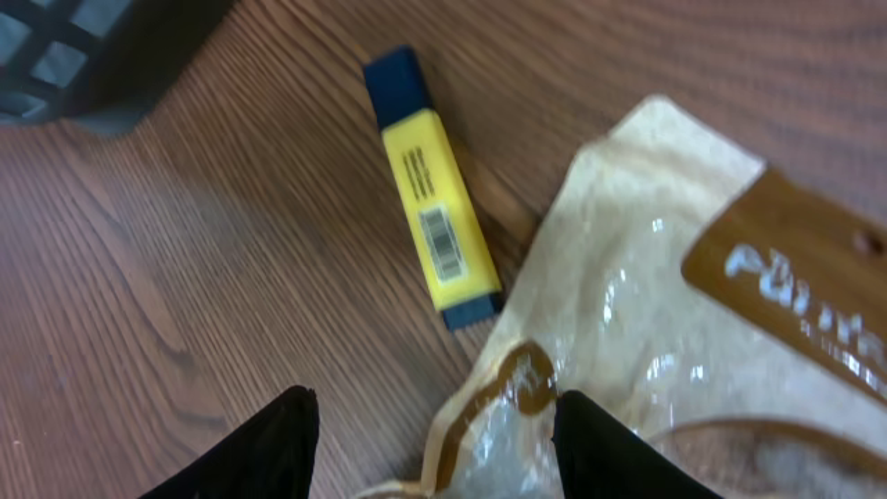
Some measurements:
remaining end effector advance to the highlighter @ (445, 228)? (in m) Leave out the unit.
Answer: 0.081
